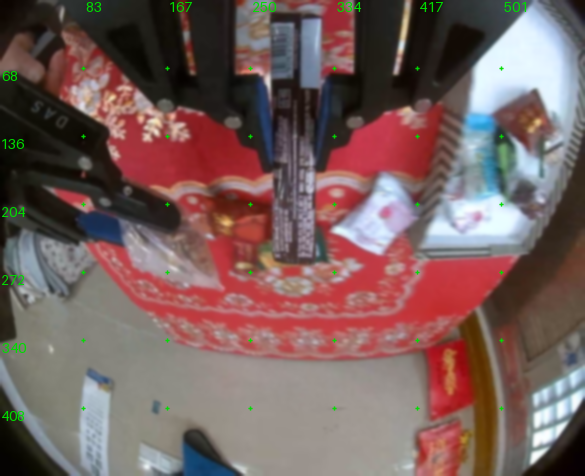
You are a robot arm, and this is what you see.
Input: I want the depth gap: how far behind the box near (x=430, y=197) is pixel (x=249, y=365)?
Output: 40.4 cm.
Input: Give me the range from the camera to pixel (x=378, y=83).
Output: 5.7 cm.
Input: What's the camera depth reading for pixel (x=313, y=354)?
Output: 53.5 cm.
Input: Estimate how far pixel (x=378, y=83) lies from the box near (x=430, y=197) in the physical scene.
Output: 15.3 cm.
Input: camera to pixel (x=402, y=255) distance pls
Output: 25.9 cm.
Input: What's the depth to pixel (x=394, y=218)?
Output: 19.9 cm.
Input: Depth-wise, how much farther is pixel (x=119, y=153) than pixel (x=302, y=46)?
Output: 9.9 cm.
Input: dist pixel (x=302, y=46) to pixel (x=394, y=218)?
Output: 16.6 cm.
